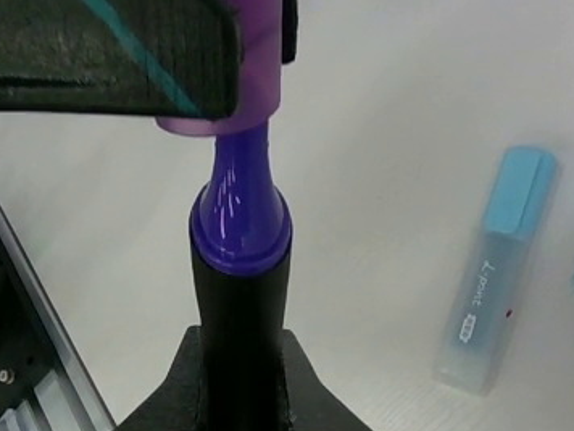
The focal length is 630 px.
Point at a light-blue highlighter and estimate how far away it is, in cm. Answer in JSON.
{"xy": [497, 270], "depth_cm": 28.4}
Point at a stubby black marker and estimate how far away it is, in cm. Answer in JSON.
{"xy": [242, 354], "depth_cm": 11.1}
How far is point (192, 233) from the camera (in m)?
0.101
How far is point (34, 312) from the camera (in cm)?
45.1
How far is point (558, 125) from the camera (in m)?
0.301
